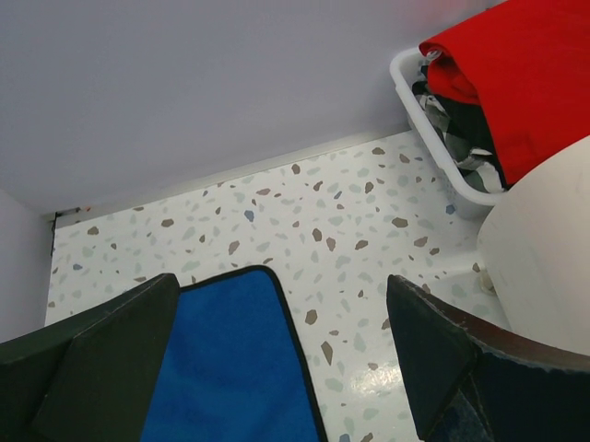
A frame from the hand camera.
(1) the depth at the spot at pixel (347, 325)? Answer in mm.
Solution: 424
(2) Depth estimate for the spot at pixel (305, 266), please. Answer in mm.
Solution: 467
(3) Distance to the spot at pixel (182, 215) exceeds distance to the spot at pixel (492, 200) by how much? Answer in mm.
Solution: 159
